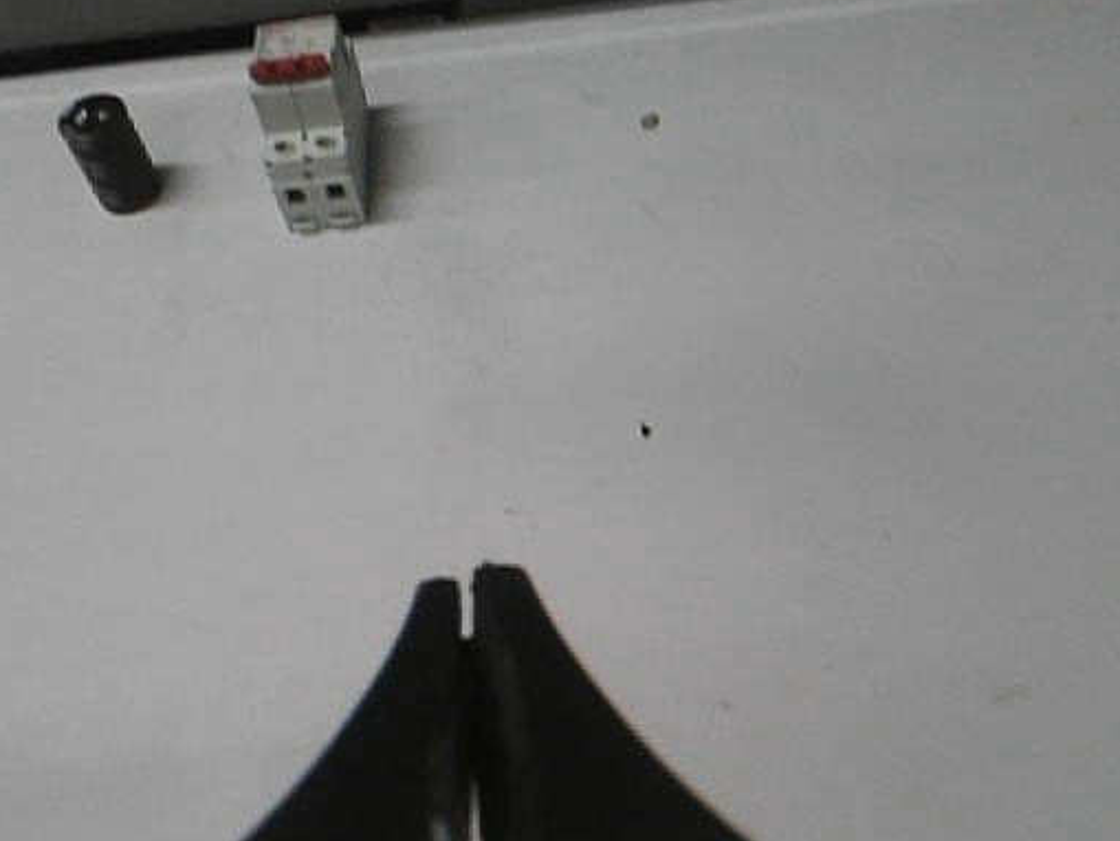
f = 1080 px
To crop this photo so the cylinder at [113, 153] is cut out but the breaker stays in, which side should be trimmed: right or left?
left
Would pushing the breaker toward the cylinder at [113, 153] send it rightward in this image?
no
